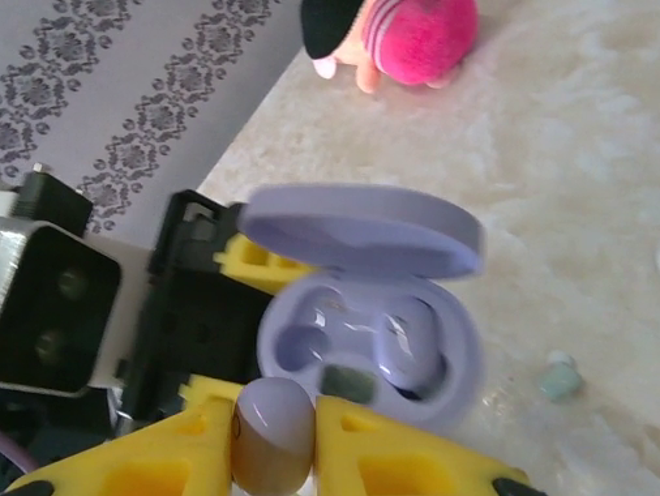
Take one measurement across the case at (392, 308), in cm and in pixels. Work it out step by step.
True size ≈ 5.3 cm
Opposite edges: (268, 308), (465, 308)
Apparent size = 465 - 268 = 197 px
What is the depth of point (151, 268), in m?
0.187
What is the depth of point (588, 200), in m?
0.318
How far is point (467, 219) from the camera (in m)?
0.105
